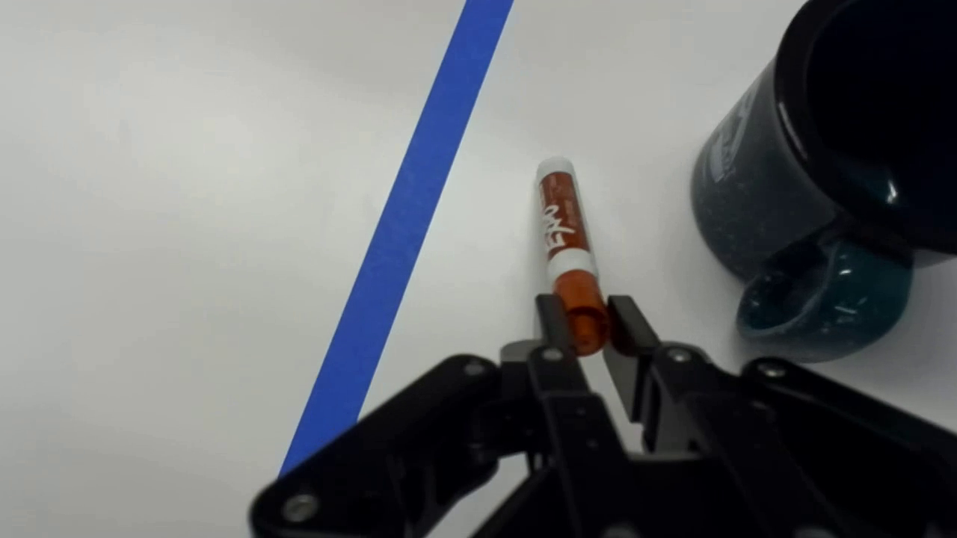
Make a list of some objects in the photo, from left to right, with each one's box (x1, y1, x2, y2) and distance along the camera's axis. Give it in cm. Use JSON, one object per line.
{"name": "blue tape strip", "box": [280, 0, 512, 474], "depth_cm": 24.3}
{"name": "dark teal mug", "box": [692, 0, 957, 360], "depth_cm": 16.8}

